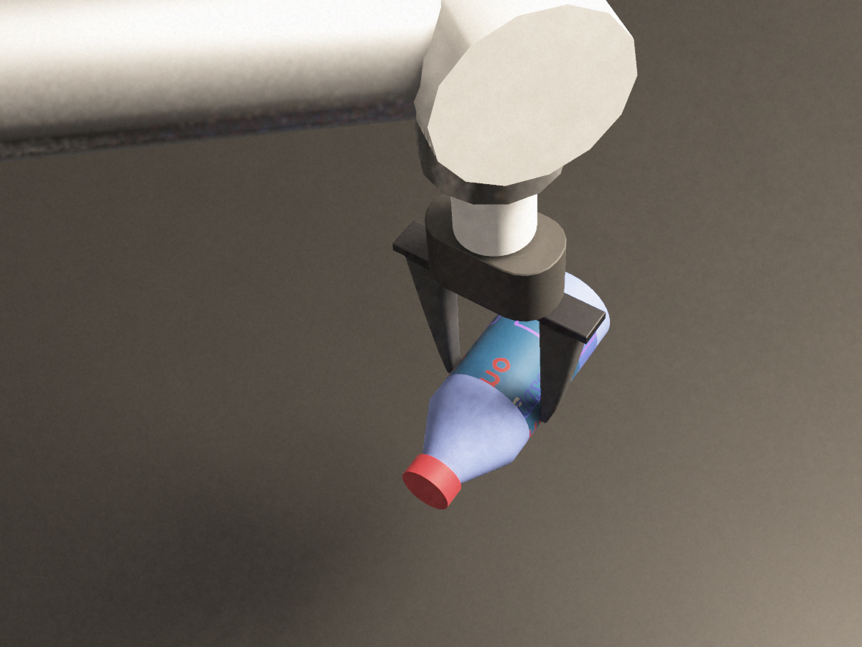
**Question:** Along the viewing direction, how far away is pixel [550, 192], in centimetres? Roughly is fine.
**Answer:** 114

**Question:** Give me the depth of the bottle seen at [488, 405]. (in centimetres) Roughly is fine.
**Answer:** 69

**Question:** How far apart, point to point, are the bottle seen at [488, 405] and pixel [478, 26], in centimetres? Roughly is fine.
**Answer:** 28

